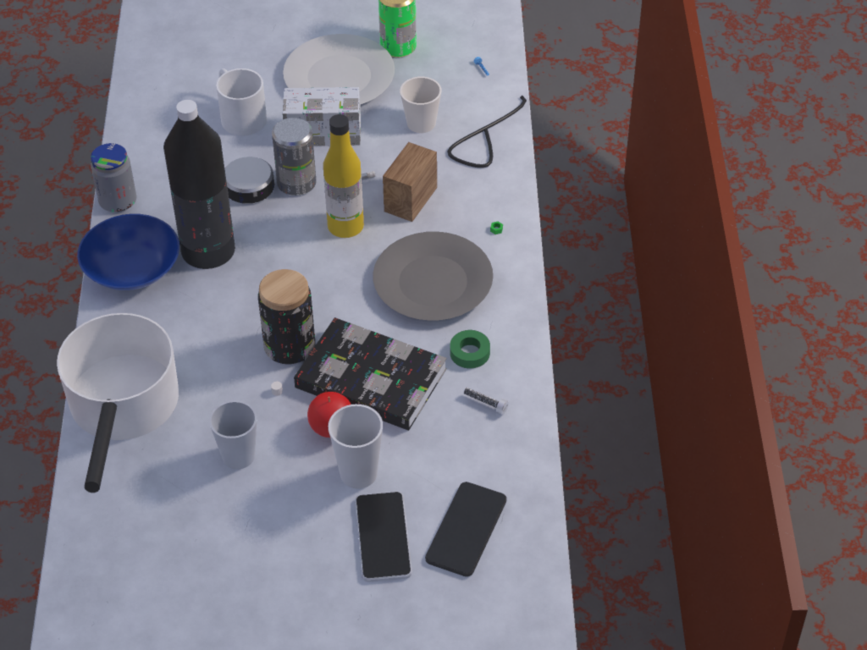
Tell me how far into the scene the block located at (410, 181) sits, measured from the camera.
2.88m.

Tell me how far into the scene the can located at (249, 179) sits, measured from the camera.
2.95m.

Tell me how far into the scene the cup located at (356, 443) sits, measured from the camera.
2.59m.

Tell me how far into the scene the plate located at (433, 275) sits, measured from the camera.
2.85m.

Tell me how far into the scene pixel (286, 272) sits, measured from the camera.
2.68m.

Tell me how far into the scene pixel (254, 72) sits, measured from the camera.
3.06m.

